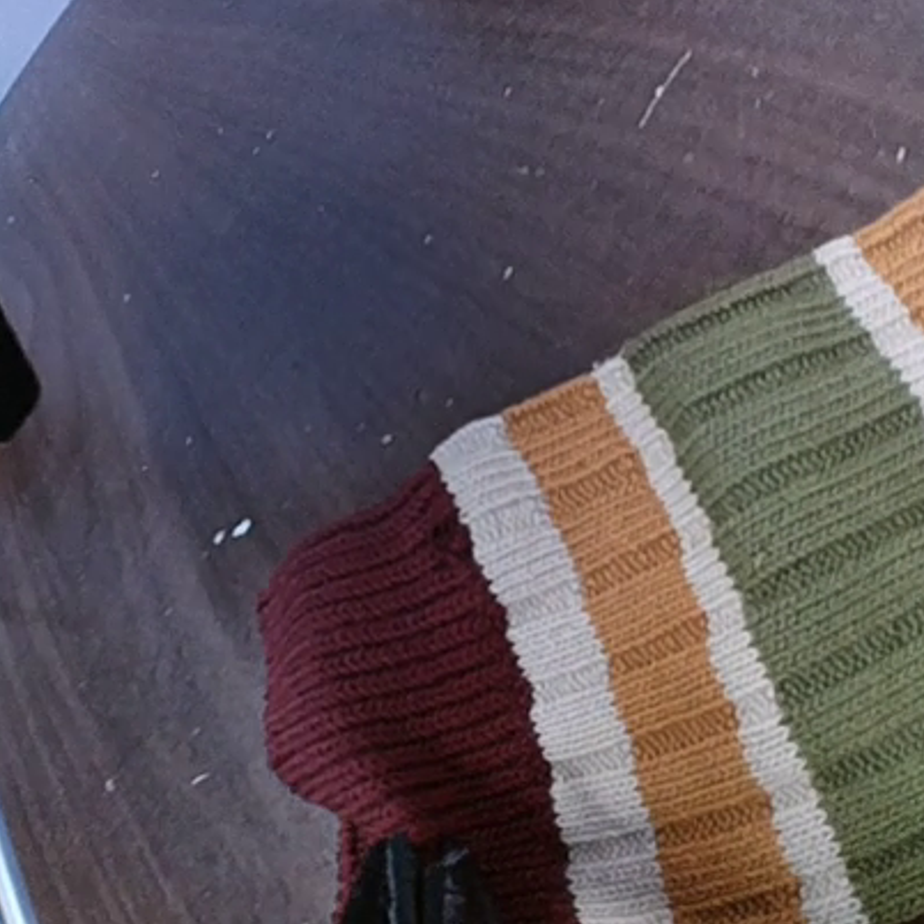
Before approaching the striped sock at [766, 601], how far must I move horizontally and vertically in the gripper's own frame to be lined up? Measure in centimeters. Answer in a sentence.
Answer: It's 4.2 centimetres to the right and 3.6 centimetres up.
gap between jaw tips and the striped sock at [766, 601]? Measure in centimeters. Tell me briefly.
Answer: Approximately 5.6 centimetres.
